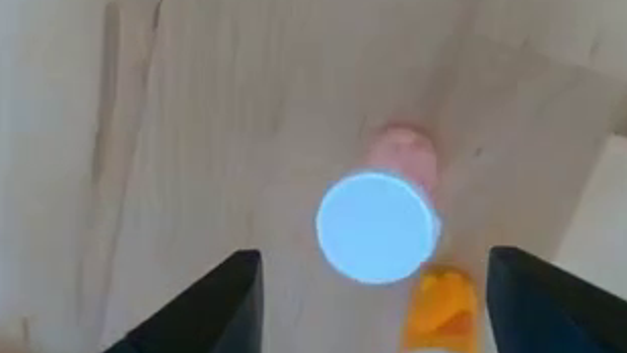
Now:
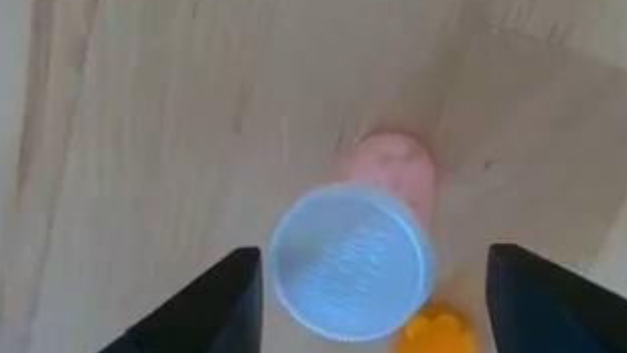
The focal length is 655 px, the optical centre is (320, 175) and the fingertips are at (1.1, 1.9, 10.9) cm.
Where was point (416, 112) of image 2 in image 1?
[421, 110]
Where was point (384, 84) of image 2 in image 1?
[394, 89]
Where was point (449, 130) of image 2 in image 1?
[447, 123]
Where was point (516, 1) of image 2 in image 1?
[495, 18]
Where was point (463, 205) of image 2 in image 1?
[462, 184]
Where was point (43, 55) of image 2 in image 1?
[111, 78]
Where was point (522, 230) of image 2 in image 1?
[510, 203]
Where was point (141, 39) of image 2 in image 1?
[193, 62]
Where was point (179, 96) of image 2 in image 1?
[227, 106]
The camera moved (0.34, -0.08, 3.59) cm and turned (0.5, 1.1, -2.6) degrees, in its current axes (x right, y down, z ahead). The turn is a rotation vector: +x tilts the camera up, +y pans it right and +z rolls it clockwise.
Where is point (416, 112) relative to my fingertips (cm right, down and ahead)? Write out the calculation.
Match in image 1: (421, 110)
Lens distortion: small
Corrected for the turn = (421, 110) rotated by (-0.5, -1.1, 2.6) degrees = (411, 120)
Parallax in y = 120 - 112 = 8 px, too small to triangulate
Depth by eye ~ 14.7 cm
Right of the camera = (x - centre x) * depth / focal length = (416 - 320) * 14.7 / 655 = 2.2 cm
Down from the camera = (y - centre y) * depth / focal length = (112 - 175) * 14.7 / 655 = -1.4 cm
From the fingertips = (right, down, depth) - fingertips = (2.2, -1.4, 14.7) - (1.1, 1.9, 10.9) = (1.1, -3.3, 3.8) cm
Between the fingers? no
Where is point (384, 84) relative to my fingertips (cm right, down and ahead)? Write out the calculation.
Match in image 1: (394, 89)
Lens distortion: small, but the point shifts too little to triangulate reliably
Depth by eye ~ 14.7 cm
Right of the camera = (x - centre x) * depth / focal length = (384 - 320) * 14.7 / 655 = 1.4 cm
Down from the camera = (y - centre y) * depth / focal length = (84 - 175) * 14.7 / 655 = -2.0 cm
From the fingertips = (right, down, depth) - fingertips = (1.4, -2.0, 14.7) - (1.1, 1.9, 10.9) = (0.3, -3.9, 3.8) cm
Between the fingers? no
